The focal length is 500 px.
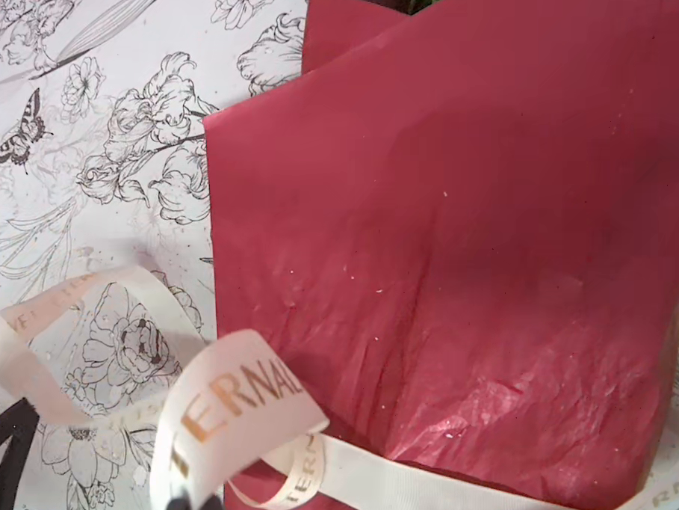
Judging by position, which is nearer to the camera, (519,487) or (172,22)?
(519,487)

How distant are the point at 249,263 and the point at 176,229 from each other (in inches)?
3.28

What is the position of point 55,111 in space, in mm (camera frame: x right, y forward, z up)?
(-274, 435, 133)

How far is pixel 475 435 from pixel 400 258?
0.084 metres

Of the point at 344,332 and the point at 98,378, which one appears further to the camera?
the point at 98,378

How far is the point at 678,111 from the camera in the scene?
23.6 cm

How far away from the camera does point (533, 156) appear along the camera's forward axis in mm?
258

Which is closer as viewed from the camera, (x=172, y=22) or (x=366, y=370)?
(x=366, y=370)

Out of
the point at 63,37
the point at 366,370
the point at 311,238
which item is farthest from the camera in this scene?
the point at 63,37

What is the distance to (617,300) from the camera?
23.6 centimetres

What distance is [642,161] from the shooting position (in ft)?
0.785

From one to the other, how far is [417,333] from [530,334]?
4.6 centimetres

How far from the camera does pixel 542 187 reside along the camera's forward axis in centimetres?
25.4

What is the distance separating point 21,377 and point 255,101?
0.218 metres

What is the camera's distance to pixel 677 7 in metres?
0.241

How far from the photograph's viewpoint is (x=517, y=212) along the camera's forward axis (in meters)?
0.256

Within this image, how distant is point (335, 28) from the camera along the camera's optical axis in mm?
332

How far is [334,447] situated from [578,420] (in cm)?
10.3

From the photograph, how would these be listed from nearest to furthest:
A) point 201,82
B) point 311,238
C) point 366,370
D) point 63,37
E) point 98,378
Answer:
point 366,370, point 311,238, point 98,378, point 201,82, point 63,37

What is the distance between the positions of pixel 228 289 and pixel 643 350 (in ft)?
0.657

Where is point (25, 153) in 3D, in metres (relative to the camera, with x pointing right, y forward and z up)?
(-0.309, 0.436, 0.095)

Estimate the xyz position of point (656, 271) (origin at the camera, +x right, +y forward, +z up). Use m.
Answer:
(0.113, 0.235, -0.005)

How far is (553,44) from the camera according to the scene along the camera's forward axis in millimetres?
264
